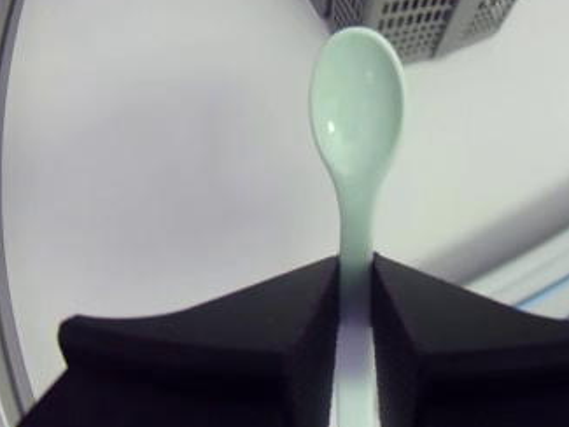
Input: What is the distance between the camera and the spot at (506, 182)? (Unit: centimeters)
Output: 25
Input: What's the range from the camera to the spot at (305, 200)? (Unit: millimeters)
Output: 251
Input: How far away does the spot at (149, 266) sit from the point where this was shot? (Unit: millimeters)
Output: 243
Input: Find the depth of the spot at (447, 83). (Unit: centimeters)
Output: 27
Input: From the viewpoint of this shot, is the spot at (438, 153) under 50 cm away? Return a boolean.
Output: true
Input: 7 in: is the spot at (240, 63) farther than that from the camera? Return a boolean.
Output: true
